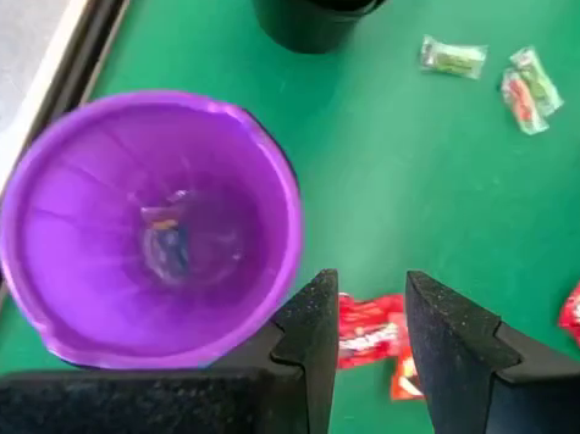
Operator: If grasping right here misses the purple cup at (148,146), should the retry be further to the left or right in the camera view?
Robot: left
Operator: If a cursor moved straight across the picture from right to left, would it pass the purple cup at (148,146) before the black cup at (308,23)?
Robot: no
